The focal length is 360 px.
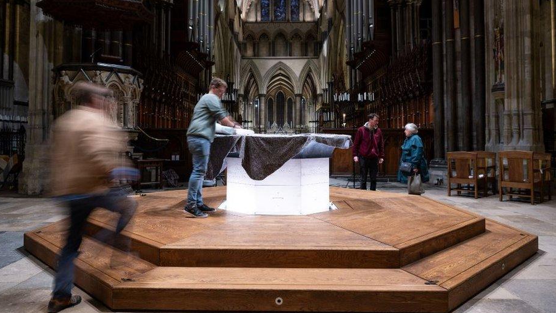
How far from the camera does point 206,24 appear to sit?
52.4 ft

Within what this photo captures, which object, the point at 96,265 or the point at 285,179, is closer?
the point at 96,265

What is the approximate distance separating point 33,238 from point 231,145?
204cm

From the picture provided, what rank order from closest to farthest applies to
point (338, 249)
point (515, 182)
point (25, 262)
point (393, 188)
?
1. point (338, 249)
2. point (25, 262)
3. point (515, 182)
4. point (393, 188)

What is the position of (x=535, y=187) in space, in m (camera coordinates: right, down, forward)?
(4.49, 0.54, 6.27)

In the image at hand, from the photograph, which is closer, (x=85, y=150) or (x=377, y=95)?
(x=85, y=150)

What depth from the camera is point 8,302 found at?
7.36 ft

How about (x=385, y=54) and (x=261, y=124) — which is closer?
(x=385, y=54)

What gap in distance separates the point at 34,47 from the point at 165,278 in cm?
756

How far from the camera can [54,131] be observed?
2264 millimetres

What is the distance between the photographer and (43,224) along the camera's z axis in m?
4.49

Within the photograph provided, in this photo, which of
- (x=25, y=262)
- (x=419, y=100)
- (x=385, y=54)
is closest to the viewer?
(x=25, y=262)

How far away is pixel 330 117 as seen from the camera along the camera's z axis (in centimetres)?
2398

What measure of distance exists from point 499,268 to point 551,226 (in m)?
2.45

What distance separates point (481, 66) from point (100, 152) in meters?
9.01

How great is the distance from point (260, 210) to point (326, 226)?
32.6 inches

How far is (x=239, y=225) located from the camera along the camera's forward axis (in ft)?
10.4

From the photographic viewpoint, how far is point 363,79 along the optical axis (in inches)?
681

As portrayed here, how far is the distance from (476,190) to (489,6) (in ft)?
14.5

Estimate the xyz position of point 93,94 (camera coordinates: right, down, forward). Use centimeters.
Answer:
(-115, -39, 220)

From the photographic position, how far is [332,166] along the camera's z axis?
10.9 meters

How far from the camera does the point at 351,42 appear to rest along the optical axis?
55.4ft

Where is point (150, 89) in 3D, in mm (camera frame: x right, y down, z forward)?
(-4029, -2109, 11162)
